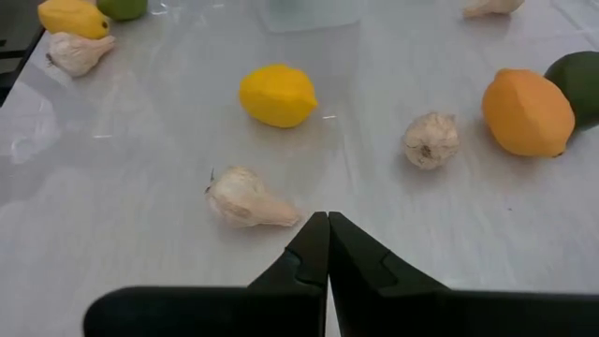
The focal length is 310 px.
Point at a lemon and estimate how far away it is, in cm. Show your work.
Location: (277, 98)
Edges: (244, 108), (312, 85)
Size in the image = √((312 − 244)² + (108 − 85)²) = 72 px
True size ≈ 6.0 cm
Distance from the camera = focal length × true size ÷ size in the image = 310 × 6.0 ÷ 72 = 25.8 cm
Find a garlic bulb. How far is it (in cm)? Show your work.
Location: (76, 51)
Edges: (79, 75), (82, 37)
Size in the image = √((82 − 79)² + (75 − 37)²) = 38 px
True size ≈ 3.8 cm
Distance from the camera = focal length × true size ÷ size in the image = 310 × 3.8 ÷ 38 = 31.0 cm
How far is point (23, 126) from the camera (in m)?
0.287
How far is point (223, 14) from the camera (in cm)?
36.9
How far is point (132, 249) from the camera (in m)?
0.219
